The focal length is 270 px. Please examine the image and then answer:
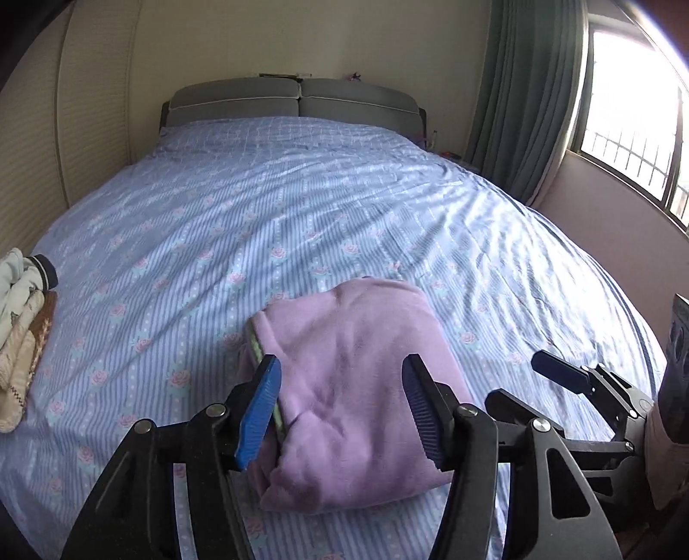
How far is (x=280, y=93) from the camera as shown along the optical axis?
1337 mm

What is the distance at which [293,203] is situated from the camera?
468mm

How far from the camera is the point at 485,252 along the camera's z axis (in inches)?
17.46

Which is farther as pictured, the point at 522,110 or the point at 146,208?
the point at 522,110

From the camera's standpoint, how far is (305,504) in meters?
0.111

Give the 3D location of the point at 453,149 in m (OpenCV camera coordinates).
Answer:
(1.050, -1.341, 2.050)

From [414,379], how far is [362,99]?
192.8 centimetres

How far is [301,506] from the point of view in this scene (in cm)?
11.1

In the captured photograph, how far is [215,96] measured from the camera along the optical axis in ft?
4.000

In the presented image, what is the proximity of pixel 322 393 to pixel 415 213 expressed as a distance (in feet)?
1.425

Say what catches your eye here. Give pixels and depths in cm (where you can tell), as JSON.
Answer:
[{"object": "bed", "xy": [302, 207], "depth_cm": 46.0}, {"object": "green-trimmed hem", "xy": [259, 349]}, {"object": "purple garment", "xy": [358, 388], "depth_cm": 17.2}]

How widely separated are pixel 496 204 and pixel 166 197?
0.965 m

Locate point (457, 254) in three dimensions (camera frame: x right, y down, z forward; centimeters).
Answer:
(19.9, -6.5, 41.5)

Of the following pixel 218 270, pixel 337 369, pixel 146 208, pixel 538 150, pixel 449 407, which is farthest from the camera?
pixel 538 150

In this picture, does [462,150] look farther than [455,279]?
Yes

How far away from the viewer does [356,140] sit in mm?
1156

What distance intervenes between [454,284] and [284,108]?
162.3 cm

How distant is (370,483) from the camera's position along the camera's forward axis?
0.121 meters
